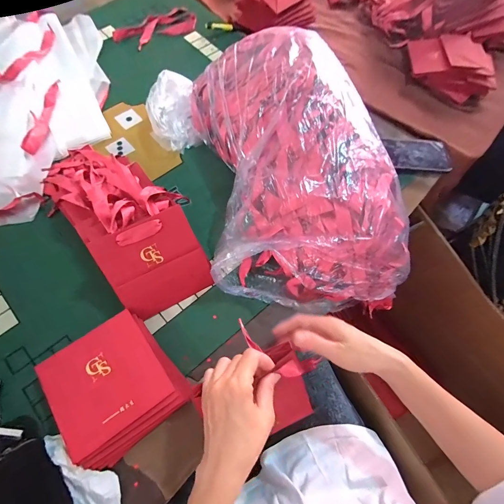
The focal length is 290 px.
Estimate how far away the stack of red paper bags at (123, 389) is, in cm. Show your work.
Edge pixels: (69, 457), (186, 379)
Actual size ~ 19.4 cm
Size in the image = sqrt((186 - 69)**2 + (457 - 379)**2) = 141 px
Distance from the camera = focal length * actual size / size in the image = 290 * 19.4 / 141 = 39.9 cm
